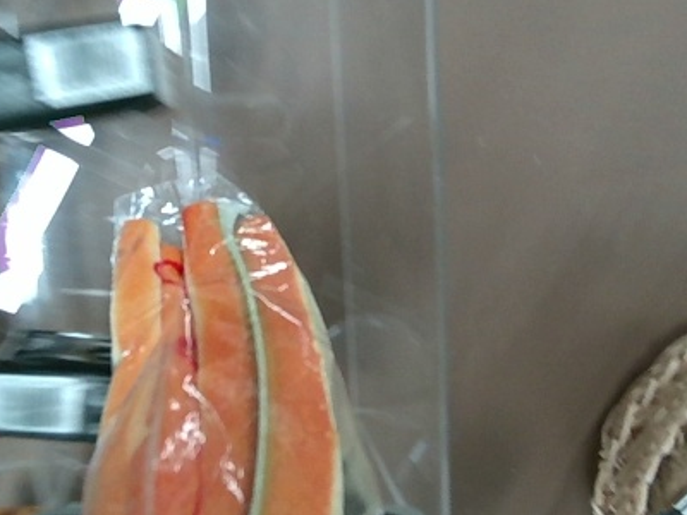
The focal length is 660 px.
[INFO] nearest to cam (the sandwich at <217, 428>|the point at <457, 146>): The sandwich at <217, 428>.
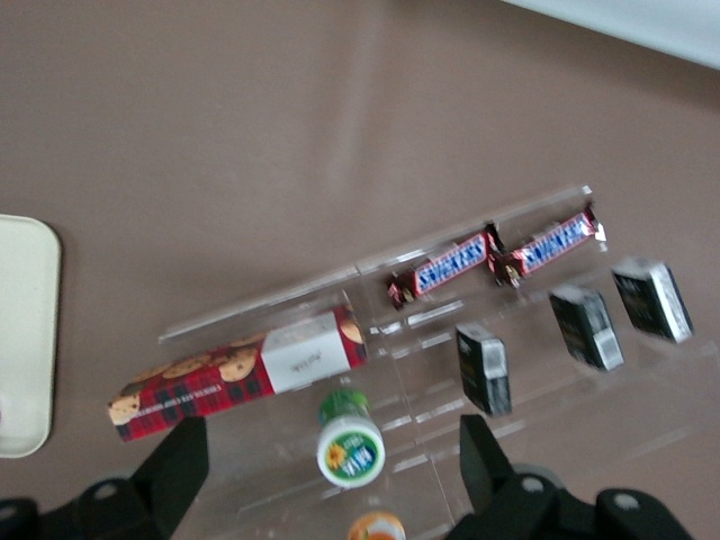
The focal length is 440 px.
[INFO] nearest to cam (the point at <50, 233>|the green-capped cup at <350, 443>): The green-capped cup at <350, 443>.
